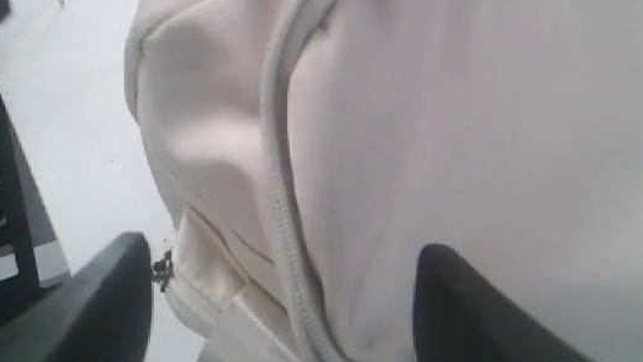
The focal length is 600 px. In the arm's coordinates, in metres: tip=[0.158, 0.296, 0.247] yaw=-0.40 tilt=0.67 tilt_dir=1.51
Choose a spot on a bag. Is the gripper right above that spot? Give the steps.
Bag: at (394, 55)
Going straight down, the gripper lands at: (334, 289)
Gap right in the image ≈ 0.020 m
Gap up in the image ≈ 0.082 m
Image right, in the arm's axes = (cos(yaw), sin(yaw)) = (cos(-0.40), sin(-0.40)) = (0.921, -0.389)
Image up, in the arm's axes = (-sin(yaw), cos(yaw)) = (0.389, 0.921)
Move = gap right × image right + gap up × image up = 0.020 × (0.921, -0.389) + 0.082 × (0.389, 0.921) = (0.050, 0.068) m
New position = tip + move = (0.158, 0.296) + (0.050, 0.068) = (0.208, 0.364) m
Length of the move = √(0.050² + 0.068²) = 0.084 m
Lined up (within 0.02 m)? 0.084 ≥ 0.02, so no
